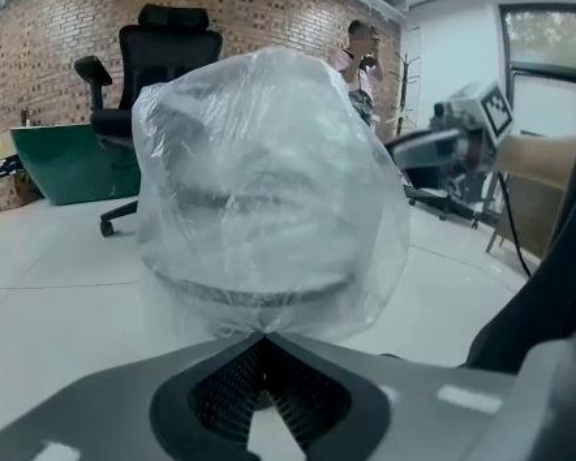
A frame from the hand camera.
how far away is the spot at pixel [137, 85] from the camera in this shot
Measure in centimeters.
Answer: 62 cm.
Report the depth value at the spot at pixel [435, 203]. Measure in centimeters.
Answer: 189 cm.
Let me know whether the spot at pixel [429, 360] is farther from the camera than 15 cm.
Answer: Yes.
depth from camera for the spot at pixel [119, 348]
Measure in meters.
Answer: 0.27 m.
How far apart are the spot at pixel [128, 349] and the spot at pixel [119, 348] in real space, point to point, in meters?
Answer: 0.02 m.
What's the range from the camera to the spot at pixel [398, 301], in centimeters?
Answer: 51 cm.
